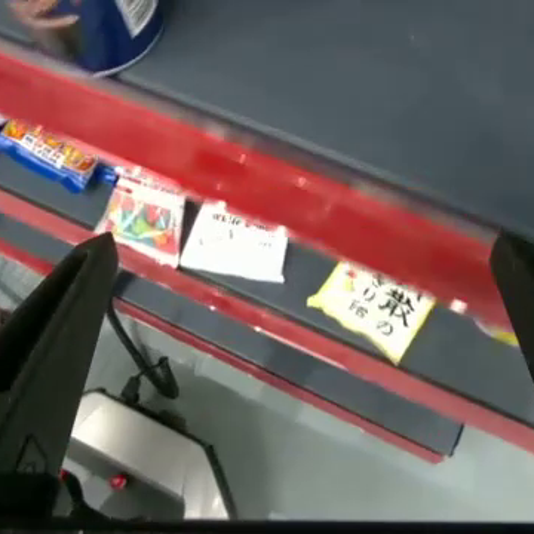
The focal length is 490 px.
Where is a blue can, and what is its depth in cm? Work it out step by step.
Location: (95, 31)
Edge pixels: (36, 37), (157, 37)
Apparent span = 157 - 36 = 121 px
Real span ≈ 5.4 cm
Distance from the camera = focal length · real span / apparent span = 490 · 5.4 / 121 = 21.9 cm
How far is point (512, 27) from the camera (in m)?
0.231
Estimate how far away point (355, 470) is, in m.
1.065
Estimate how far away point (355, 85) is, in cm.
22.4
